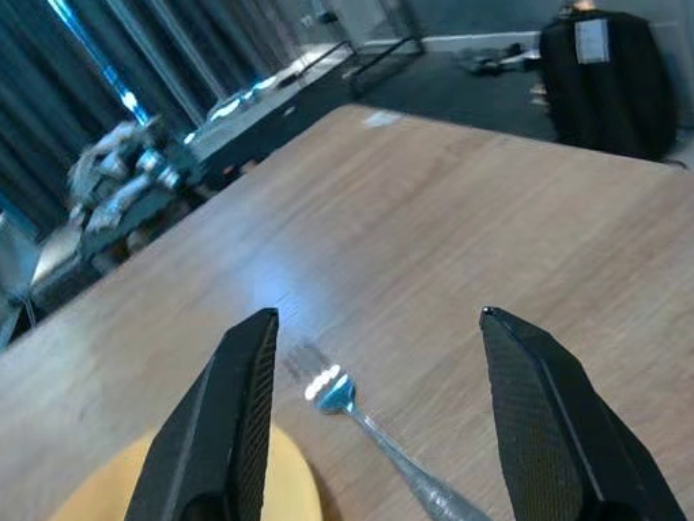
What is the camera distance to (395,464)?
0.240m

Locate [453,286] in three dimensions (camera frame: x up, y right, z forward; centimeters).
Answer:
(-1.5, 6.1, 31.7)

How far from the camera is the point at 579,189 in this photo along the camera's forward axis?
0.328 meters

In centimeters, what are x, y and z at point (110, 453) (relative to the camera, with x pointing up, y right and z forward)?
(-13.1, -16.0, 36.3)

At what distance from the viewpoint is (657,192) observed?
0.955 ft

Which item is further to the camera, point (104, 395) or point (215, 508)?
point (104, 395)

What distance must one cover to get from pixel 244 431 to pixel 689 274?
0.234 meters

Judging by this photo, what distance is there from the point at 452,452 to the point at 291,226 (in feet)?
1.011

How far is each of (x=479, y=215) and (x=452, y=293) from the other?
0.073 metres

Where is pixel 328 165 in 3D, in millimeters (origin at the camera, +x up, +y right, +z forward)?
(100, -19, 574)

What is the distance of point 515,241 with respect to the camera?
321 mm

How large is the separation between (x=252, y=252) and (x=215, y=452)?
437 millimetres

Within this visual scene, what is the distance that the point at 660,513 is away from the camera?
67 mm

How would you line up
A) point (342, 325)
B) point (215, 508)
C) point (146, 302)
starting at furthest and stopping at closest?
point (146, 302), point (342, 325), point (215, 508)

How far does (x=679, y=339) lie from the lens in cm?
22.2

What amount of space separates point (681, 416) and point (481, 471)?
0.240 feet

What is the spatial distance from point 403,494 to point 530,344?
0.160 metres

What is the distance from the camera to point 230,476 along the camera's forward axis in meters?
0.067

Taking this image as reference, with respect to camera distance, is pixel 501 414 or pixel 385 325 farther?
pixel 385 325

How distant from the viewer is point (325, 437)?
0.273 meters

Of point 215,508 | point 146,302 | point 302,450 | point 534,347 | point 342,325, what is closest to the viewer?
point 215,508

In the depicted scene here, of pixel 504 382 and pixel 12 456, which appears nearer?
pixel 504 382

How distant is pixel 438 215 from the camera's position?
0.387 m
